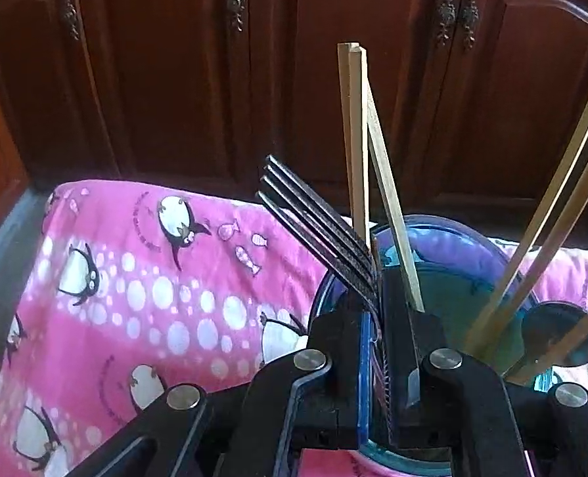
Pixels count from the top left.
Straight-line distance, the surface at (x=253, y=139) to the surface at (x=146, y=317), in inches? Approx. 26 in
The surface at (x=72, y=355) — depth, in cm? Approx. 28 cm
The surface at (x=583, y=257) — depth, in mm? Approx. 276 mm
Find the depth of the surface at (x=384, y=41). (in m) Approx. 0.69 m
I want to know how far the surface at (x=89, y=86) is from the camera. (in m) Approx. 0.83 m
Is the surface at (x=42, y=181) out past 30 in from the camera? Yep
